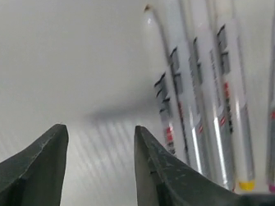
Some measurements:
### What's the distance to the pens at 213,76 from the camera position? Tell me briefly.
The depth is 16.5 cm.

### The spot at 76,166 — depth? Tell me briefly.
18.1 cm, roughly.

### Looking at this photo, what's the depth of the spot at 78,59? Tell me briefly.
Roughly 16.0 cm from the viewpoint.

